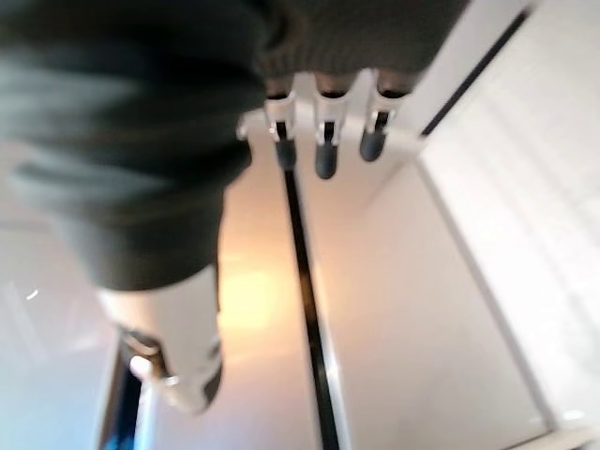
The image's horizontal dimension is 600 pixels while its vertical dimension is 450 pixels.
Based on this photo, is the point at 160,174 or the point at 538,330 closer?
the point at 160,174

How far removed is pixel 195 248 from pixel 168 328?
0.05 meters

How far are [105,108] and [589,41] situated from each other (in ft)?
3.66

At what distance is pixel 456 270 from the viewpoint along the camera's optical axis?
89.1 cm

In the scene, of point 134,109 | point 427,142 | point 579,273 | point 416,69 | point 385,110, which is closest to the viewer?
point 134,109

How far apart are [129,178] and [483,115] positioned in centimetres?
117.8

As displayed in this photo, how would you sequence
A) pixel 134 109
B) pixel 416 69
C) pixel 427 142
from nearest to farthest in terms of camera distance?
pixel 134 109 → pixel 416 69 → pixel 427 142

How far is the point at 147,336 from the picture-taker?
13.7 centimetres

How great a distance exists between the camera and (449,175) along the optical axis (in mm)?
1052

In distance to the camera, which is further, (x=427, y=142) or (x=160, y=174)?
(x=427, y=142)

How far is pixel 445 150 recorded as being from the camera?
1083mm

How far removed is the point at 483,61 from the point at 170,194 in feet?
4.09

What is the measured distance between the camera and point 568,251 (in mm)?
714

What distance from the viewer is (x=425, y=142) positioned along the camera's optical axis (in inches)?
46.74

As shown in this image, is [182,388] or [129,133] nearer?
[129,133]

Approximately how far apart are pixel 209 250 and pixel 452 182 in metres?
1.12

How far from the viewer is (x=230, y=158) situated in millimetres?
93

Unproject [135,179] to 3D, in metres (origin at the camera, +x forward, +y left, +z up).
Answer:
(0.082, 0.042, 0.017)

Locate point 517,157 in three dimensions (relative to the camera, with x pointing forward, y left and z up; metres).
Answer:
(0.848, -0.661, 0.233)

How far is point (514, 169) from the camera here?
0.85m

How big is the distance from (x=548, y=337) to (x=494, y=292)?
165mm

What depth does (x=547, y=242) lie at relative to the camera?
757mm

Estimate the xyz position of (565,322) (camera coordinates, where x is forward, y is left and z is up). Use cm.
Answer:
(70.2, -66.7, -19.7)
